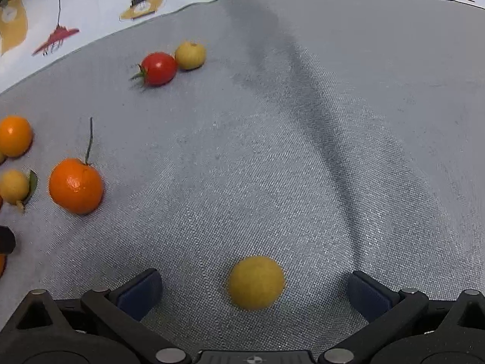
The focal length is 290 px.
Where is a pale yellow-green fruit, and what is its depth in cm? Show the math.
Position in the image: (257, 278)
Edges: (228, 283), (284, 283)
Apparent size = 284 − 228 = 56 px
Physical size ≈ 2.6 cm
Depth = focal length × physical size / apparent size = 290 × 2.6 / 56 = 13.5 cm
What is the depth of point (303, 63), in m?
0.206
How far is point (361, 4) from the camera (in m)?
0.271
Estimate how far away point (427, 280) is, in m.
0.132
